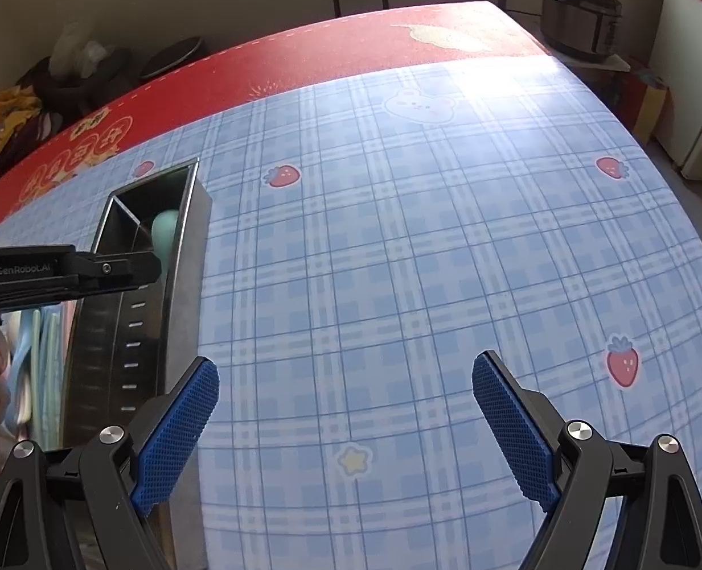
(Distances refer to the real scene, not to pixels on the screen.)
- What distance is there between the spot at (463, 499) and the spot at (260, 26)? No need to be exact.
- Around 1298 millimetres.
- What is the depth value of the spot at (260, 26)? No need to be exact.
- Around 922 millimetres.
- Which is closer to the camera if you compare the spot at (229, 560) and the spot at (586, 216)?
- The spot at (229, 560).
